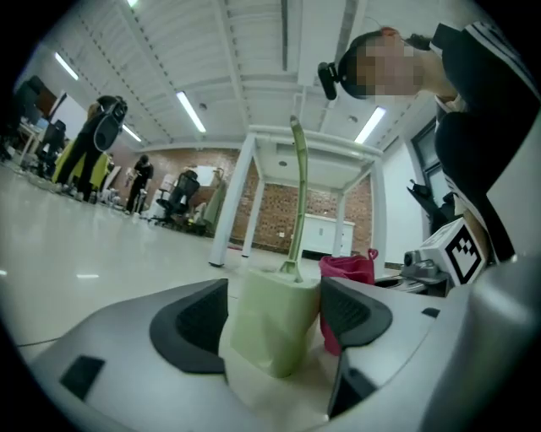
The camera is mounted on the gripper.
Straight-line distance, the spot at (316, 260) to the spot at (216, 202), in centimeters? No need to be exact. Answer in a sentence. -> distance from the spot at (316, 260) to the spot at (216, 202) is roughly 219 cm
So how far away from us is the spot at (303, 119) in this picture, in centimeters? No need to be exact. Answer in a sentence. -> The spot at (303, 119) appears at a camera distance of 243 cm.
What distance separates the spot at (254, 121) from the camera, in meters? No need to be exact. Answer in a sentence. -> From the lens, the spot at (254, 121) is about 2.74 m away.
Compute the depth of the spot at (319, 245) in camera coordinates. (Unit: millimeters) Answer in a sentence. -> The depth of the spot at (319, 245) is 2161 mm.
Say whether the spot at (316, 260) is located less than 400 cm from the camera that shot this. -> yep
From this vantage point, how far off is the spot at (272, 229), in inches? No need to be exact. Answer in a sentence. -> The distance between the lens and the spot at (272, 229) is 106 in.
